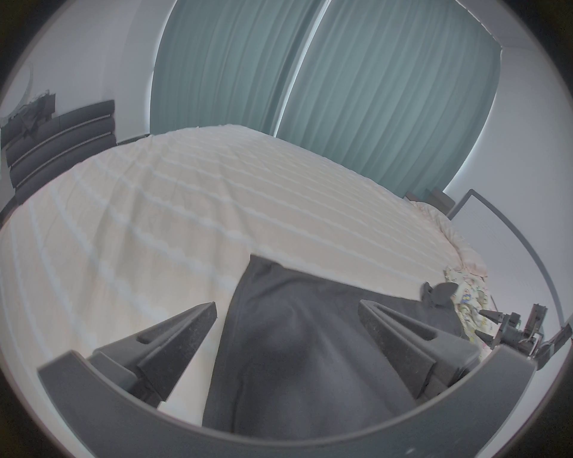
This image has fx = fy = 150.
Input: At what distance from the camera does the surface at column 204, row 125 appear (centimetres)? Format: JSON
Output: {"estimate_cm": 123.8}
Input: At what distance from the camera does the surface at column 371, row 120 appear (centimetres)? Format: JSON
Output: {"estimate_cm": 101.1}
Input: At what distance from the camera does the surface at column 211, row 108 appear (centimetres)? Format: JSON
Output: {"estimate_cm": 112.6}
